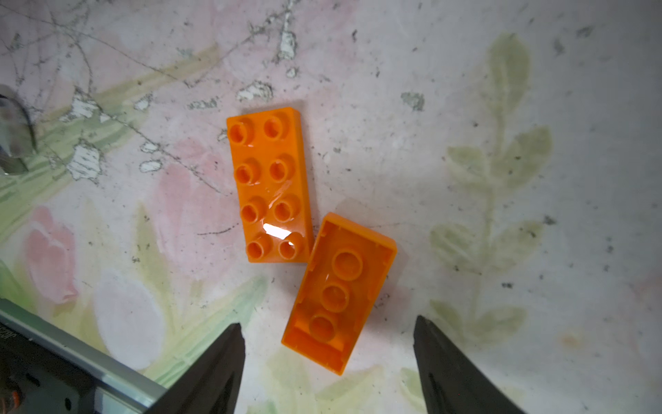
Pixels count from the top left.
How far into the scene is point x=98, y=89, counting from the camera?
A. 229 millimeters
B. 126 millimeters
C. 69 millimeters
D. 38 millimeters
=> B
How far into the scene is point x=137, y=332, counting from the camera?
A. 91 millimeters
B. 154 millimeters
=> B
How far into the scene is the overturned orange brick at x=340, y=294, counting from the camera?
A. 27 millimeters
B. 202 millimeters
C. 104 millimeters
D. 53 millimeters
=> C
